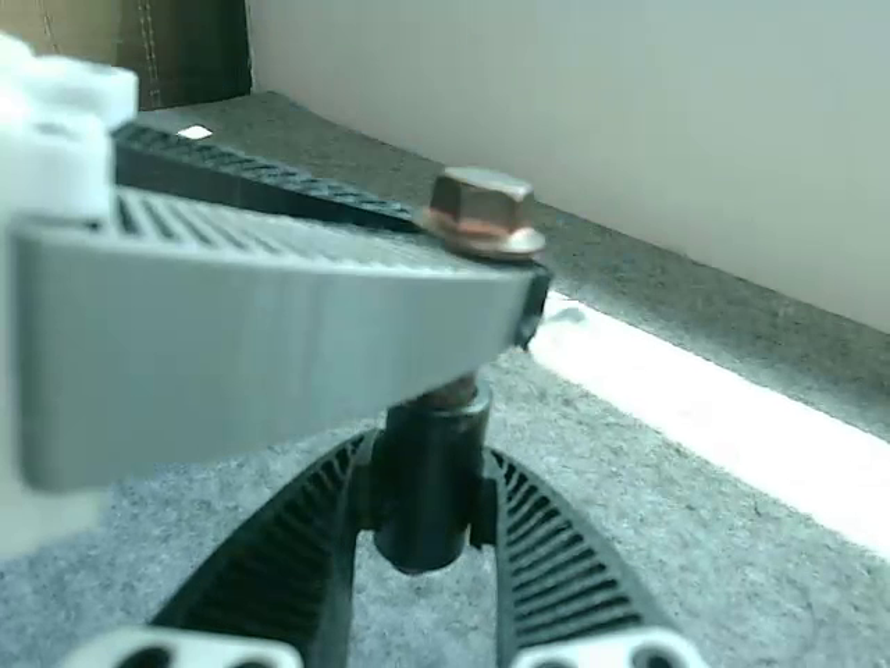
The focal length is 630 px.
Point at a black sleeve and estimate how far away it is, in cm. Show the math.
Location: (424, 480)
Opposite edges: (371, 466), (480, 480)
Size in pixels = √((480 − 371)² + (480 − 466)²) = 110 px
True size ≈ 2.0 cm
Distance from the camera = focal length × true size ÷ size in pixels = 630 × 2.0 ÷ 110 = 11.5 cm
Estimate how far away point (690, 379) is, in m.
0.357
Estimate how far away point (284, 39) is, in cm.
68.0
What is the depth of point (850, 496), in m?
0.294
